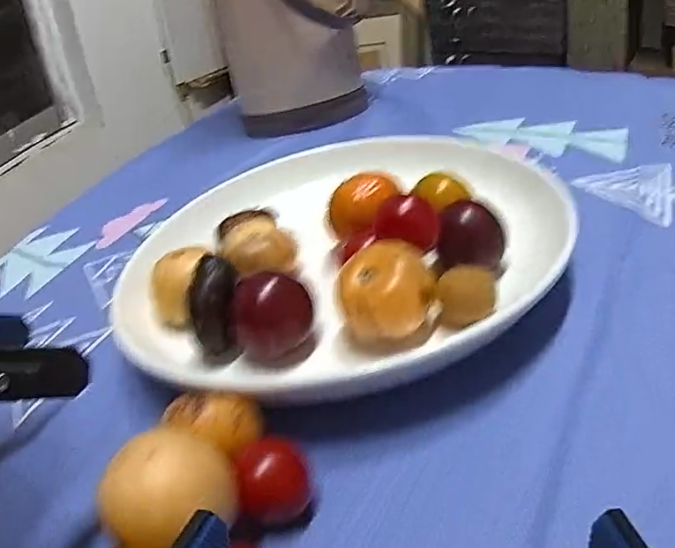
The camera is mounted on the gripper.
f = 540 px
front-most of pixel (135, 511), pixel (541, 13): pixel (135, 511)
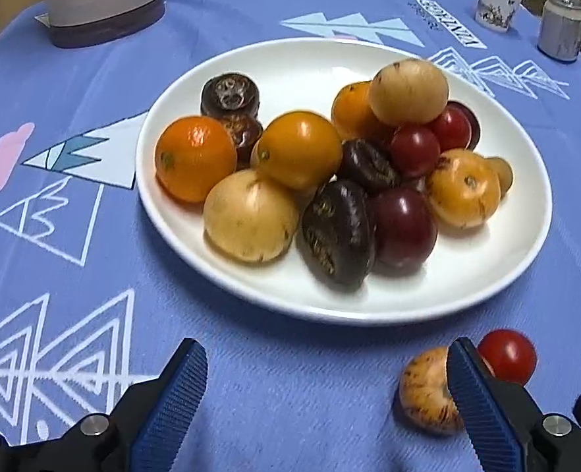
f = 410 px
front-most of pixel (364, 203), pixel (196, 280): pixel (364, 203)
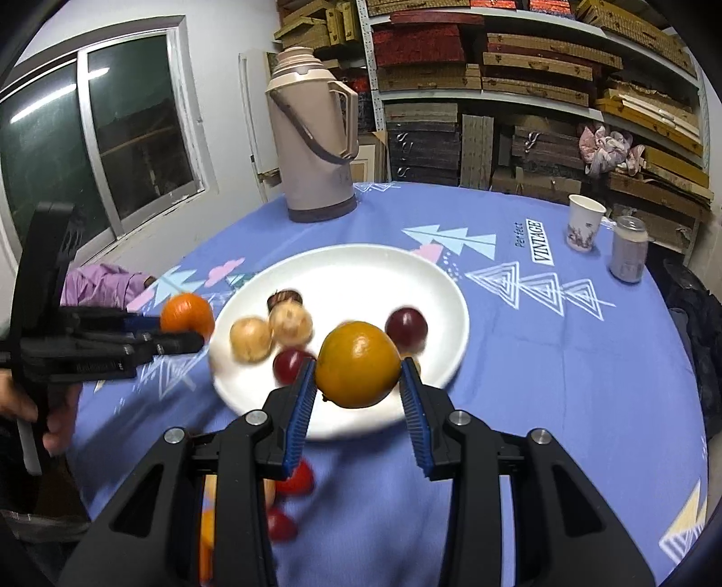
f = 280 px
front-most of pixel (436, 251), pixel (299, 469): pixel (299, 469)
